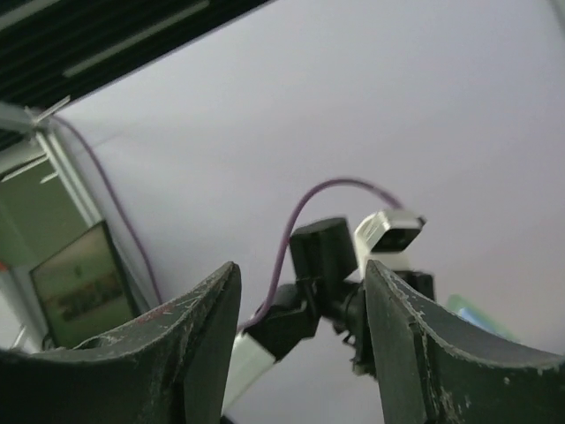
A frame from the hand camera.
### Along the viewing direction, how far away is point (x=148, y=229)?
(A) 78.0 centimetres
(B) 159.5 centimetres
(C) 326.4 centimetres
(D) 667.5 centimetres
A

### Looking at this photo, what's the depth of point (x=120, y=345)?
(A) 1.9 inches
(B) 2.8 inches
B

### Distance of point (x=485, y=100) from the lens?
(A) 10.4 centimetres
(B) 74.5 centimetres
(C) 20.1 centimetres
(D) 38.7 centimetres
B

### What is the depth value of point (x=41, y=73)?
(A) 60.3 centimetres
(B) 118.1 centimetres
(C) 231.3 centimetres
C

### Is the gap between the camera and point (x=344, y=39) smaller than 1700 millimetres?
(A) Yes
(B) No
A

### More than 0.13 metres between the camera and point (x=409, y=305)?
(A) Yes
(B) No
B

